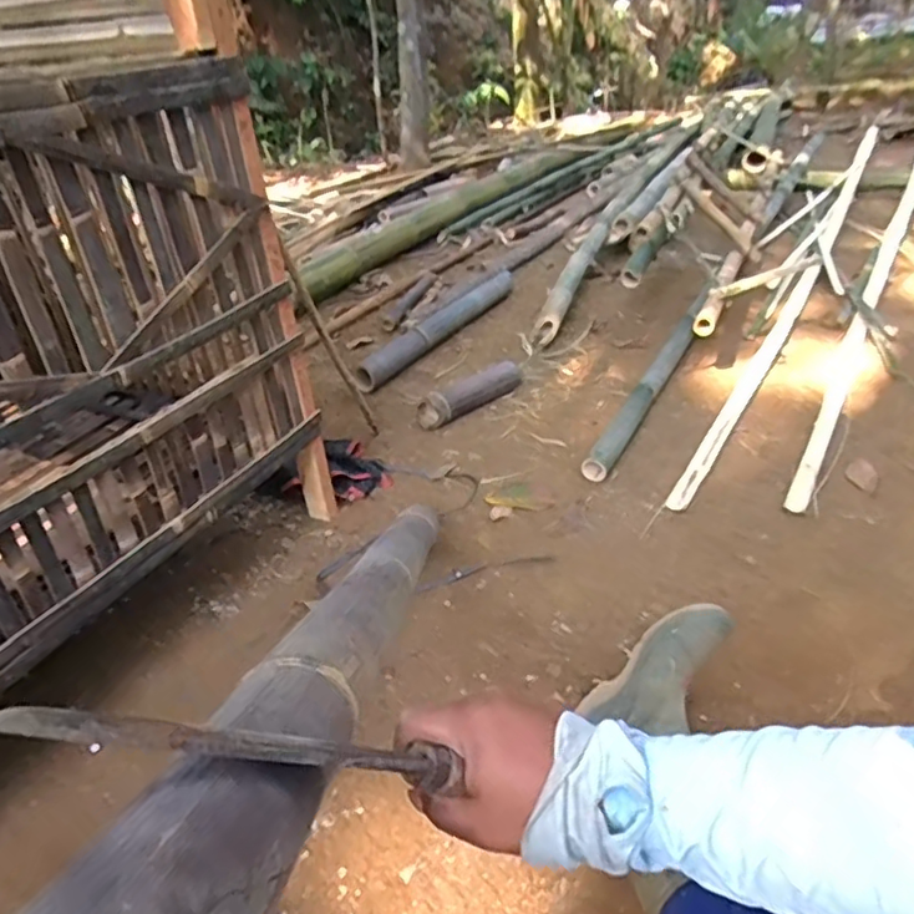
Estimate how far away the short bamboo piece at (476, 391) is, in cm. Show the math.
Edges: (417, 419), (520, 367)
Real span ≈ 30.1 cm
Span in the image = sqrt((520 - 417)^2 + (419 - 367)^2) = 115 px
Focal length ≈ 720 px
Depth = focal length * real span / span in the image = 720 * 30.1 / 115 = 188.5 cm
